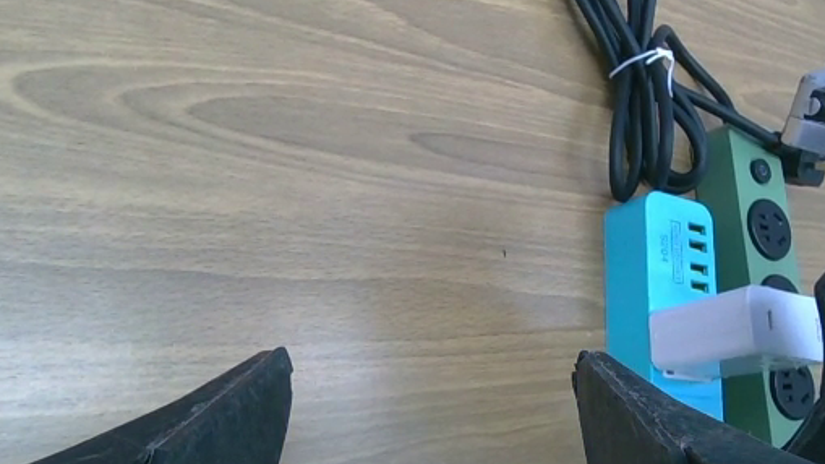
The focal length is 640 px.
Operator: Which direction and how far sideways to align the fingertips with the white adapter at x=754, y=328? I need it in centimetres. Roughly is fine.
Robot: 13 centimetres to the right.
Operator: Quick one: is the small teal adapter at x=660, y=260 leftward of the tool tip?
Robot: nope
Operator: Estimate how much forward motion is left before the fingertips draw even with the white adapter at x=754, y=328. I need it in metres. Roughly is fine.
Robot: Looks like 0.07 metres.
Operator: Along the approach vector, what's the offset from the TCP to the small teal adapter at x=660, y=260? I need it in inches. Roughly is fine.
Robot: Around 5 inches to go.
